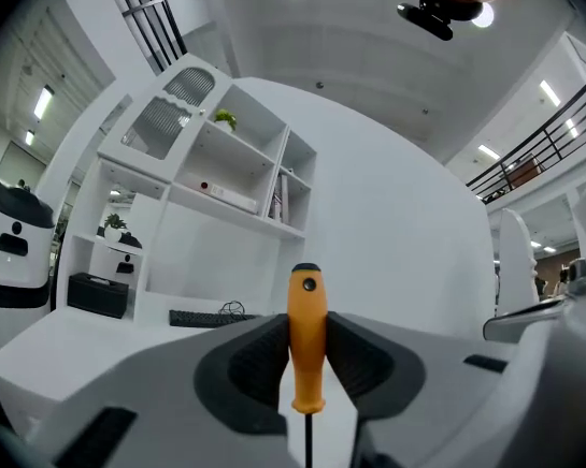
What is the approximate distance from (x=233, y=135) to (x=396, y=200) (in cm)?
123.7

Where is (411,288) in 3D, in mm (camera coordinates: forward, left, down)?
(982, -864, 398)

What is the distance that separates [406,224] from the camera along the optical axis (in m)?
1.114

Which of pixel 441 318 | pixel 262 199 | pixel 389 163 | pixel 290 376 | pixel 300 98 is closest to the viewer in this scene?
pixel 290 376

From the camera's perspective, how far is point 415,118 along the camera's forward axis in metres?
3.200

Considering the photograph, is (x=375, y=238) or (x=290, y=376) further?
(x=375, y=238)

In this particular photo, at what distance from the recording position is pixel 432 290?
962mm

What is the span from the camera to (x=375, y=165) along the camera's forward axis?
126.7 cm

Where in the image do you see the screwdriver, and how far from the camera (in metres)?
(306, 338), 0.093 metres

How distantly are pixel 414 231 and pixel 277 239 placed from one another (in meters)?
1.065

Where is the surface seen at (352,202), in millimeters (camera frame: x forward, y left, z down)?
(1182, -450, -246)

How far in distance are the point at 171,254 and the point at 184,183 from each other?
2.134ft

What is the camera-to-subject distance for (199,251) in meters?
0.961

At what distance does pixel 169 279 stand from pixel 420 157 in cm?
239.5

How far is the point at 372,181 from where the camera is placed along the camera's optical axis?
1.222 metres

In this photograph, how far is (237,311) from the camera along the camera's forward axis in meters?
0.798

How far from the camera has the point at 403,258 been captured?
104.7 centimetres

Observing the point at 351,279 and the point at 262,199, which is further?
the point at 351,279
